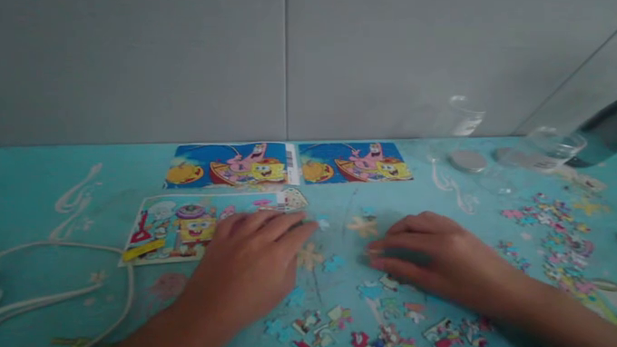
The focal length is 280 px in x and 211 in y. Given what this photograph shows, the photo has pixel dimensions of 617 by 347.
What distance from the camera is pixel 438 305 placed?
0.839 feet

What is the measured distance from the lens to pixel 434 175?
39.2 cm

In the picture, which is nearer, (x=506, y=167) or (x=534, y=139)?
(x=534, y=139)

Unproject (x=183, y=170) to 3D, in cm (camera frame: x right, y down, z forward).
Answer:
(-15.9, -0.4, 37.3)

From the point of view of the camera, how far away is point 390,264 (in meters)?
0.26

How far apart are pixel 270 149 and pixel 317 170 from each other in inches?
3.18

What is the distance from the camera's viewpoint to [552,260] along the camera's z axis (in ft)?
0.97

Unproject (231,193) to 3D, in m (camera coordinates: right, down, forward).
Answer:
(-0.092, 0.033, 0.347)

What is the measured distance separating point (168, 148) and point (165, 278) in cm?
22.8

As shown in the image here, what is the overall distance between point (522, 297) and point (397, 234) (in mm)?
109

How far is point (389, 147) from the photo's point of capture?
432 millimetres

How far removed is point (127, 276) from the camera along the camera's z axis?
268 millimetres

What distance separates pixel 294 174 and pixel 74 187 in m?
0.26

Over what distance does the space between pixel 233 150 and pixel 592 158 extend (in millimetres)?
552

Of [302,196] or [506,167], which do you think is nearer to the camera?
[302,196]

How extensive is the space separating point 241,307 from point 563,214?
0.42 meters

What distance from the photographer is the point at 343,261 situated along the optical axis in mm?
286

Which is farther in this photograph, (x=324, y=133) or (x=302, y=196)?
(x=324, y=133)

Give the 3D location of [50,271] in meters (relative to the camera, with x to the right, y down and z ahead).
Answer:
(-0.236, 0.119, 0.272)

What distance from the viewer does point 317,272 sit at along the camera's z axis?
0.907ft

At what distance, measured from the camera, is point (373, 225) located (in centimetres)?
32.2
